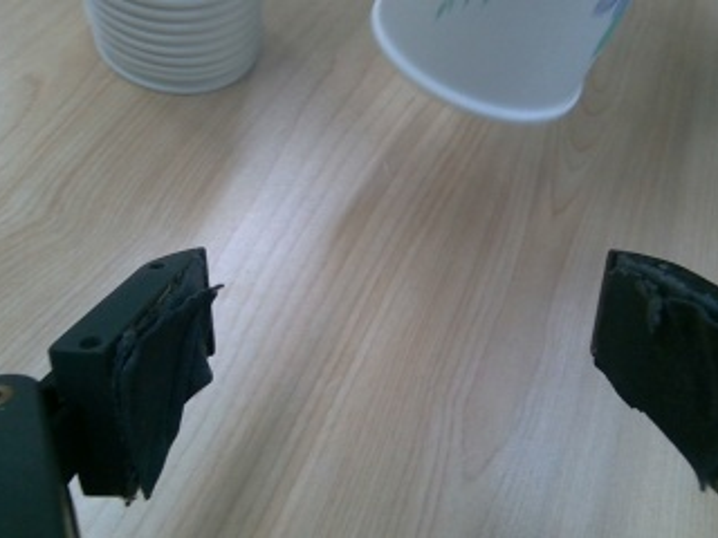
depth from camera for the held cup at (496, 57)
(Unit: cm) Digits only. 13.9
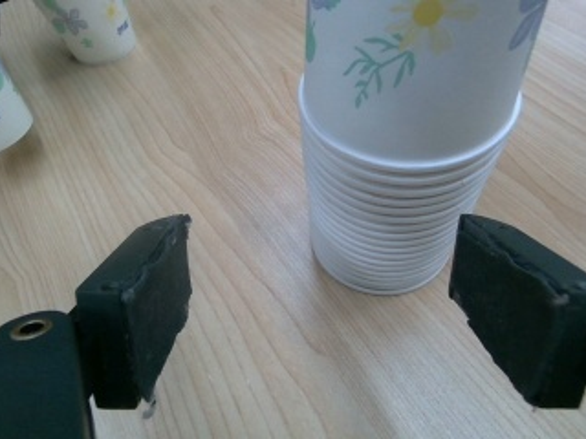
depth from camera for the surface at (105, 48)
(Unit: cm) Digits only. 31.2
